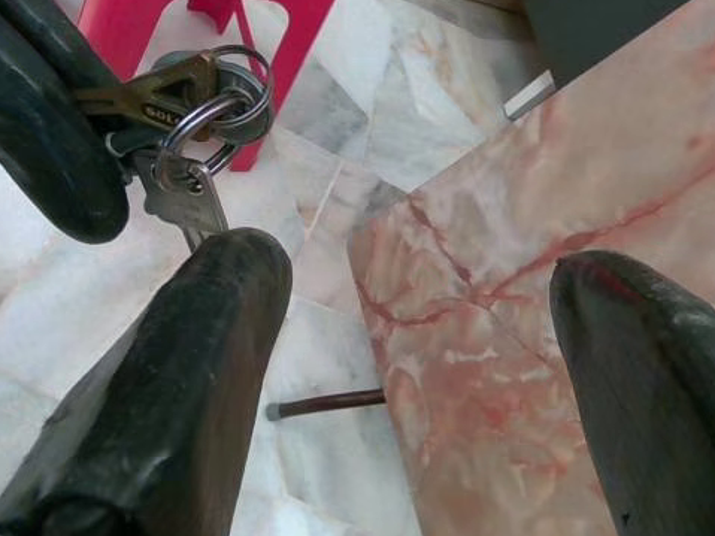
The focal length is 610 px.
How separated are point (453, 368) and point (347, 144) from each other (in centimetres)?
63.6

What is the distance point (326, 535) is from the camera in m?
0.888

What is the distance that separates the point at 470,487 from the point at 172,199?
587 millimetres

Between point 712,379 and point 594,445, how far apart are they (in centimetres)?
3.2

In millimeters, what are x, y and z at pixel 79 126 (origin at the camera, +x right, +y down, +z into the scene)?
(-61, -31, 131)

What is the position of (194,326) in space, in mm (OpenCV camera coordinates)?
(-18, 6, 67)

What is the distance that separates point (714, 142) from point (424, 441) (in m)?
0.440

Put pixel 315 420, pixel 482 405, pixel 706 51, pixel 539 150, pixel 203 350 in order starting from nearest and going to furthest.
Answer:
pixel 203 350
pixel 706 51
pixel 539 150
pixel 482 405
pixel 315 420

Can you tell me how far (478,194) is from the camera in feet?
2.009

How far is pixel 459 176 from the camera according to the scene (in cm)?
63.2

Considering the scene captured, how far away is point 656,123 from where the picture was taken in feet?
1.513

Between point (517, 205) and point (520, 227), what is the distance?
0.022 metres

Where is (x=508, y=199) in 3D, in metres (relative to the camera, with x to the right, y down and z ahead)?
(0.149, -0.068, 0.582)

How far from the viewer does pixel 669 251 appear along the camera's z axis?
0.461 metres

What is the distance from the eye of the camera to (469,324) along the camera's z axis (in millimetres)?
632

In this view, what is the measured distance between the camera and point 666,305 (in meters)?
0.072

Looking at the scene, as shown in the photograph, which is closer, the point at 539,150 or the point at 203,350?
the point at 203,350

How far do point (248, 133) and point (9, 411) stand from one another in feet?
2.470

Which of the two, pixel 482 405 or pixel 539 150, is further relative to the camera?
pixel 482 405

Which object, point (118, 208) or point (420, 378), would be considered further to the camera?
point (420, 378)

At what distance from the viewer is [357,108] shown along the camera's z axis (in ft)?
4.002

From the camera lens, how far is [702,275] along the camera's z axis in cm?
44.3

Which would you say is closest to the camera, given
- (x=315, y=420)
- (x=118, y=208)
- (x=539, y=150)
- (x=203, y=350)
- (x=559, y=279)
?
(x=203, y=350)
